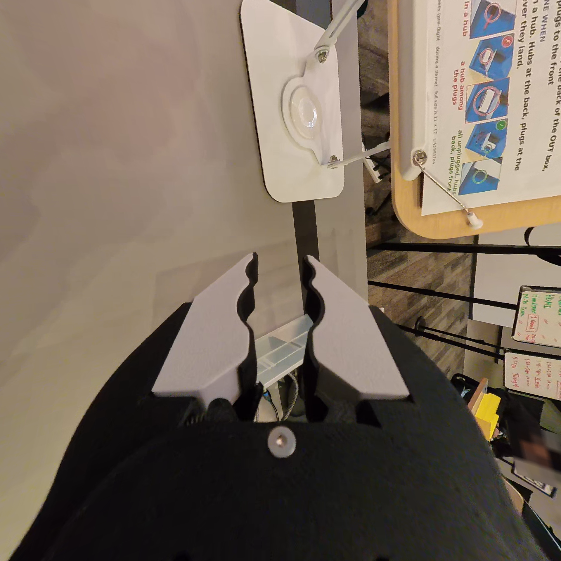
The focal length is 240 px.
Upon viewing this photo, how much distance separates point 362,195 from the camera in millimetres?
447

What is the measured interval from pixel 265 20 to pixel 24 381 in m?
0.44

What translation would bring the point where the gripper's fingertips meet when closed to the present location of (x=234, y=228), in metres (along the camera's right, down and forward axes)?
(-0.058, -0.050, 0.141)

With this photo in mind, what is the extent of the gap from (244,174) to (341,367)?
0.920 ft

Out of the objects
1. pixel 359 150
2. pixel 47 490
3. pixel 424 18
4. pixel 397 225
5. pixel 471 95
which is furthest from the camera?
pixel 397 225

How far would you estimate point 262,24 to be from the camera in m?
0.28

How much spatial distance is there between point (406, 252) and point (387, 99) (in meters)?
1.30

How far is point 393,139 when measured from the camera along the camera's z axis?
0.21 meters

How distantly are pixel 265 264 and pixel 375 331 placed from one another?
10.09 inches

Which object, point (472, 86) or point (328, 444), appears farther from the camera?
point (472, 86)

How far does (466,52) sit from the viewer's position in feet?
0.60

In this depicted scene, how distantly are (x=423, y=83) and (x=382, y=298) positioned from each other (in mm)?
2143

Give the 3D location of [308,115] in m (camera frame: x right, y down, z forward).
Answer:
(0.039, -0.230, 0.328)

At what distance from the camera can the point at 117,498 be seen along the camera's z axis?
0.137 feet

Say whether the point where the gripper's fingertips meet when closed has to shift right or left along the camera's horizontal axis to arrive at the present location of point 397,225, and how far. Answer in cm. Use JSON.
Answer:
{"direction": "right", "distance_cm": 106.4}

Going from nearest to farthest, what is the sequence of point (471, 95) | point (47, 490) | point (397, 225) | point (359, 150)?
point (471, 95) → point (47, 490) → point (359, 150) → point (397, 225)

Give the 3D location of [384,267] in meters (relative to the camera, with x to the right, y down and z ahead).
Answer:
(0.925, -0.118, 2.089)

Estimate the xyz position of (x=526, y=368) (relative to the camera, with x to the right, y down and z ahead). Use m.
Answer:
(1.134, 0.404, 1.083)

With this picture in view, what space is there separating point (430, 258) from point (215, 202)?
3.03 meters

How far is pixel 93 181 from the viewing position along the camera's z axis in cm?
20.6

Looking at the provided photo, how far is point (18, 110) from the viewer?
0.17m

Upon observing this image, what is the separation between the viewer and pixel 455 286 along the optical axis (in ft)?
11.15

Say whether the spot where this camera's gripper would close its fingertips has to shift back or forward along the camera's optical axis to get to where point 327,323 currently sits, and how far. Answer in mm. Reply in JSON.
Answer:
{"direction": "back", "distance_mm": 67}

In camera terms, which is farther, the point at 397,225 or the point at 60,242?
the point at 397,225

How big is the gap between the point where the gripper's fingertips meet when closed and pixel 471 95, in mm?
209

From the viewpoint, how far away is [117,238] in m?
0.22
